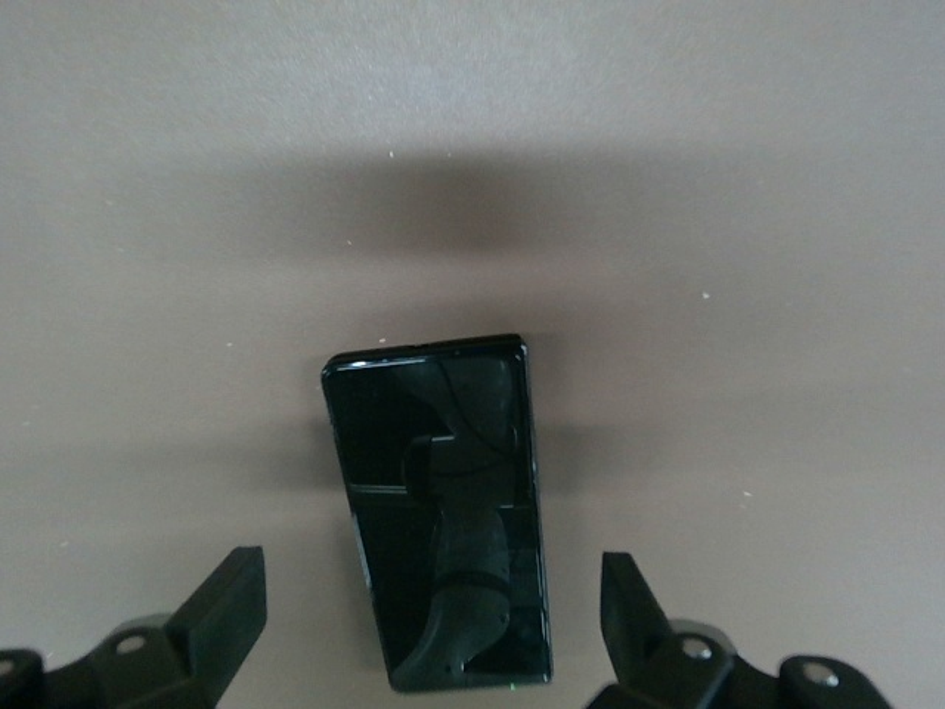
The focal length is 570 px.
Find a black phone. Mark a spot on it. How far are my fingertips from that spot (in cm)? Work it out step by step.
Where the fingertips would meet: pixel (438, 565), depth: about 16.4 cm
Black phone: pixel (431, 420), depth: about 19.8 cm
Ahead = object depth - fingertip depth = 19.8 - 16.4 = 3.4 cm
Right of the fingertips: about -0.5 cm
Down from the fingertips: about -3.8 cm
Total distance = sqrt(ahead^2 + right^2 + down^2) = sqrt(3.4^2 + (-0.5)^2 + (-3.8)^2) = 5.1 cm
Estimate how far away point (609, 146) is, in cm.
17.6
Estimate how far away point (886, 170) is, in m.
0.18
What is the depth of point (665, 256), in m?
0.19
